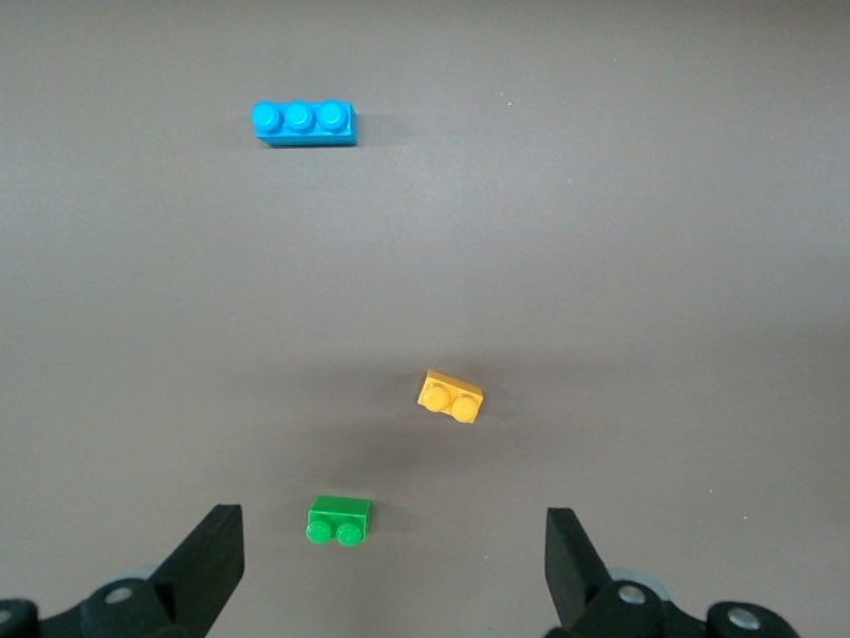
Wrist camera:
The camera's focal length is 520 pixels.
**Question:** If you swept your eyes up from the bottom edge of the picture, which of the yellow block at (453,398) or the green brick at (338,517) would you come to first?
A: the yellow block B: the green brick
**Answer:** B

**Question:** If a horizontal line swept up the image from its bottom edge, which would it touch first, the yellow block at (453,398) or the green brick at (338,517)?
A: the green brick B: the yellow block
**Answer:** A

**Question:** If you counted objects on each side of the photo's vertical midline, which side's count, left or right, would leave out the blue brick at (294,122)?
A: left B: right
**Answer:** B

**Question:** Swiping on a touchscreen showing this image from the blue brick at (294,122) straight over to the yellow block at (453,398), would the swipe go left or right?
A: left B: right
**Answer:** B

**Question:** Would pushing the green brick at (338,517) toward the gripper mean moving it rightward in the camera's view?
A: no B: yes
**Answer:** B

